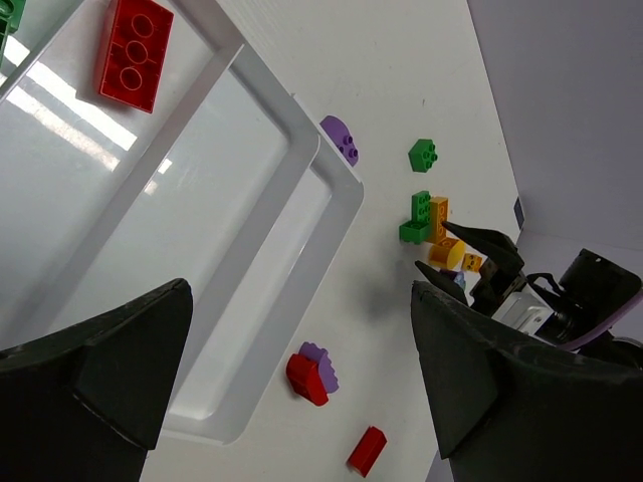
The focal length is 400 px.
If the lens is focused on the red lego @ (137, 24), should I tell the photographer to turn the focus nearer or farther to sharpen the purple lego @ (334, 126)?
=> farther
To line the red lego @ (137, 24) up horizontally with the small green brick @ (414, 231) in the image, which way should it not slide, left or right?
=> left
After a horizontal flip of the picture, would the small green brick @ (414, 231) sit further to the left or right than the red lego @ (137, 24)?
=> left
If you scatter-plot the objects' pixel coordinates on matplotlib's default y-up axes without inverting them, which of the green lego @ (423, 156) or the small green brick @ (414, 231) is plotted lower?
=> the green lego
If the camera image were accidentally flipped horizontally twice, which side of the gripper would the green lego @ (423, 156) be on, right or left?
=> right
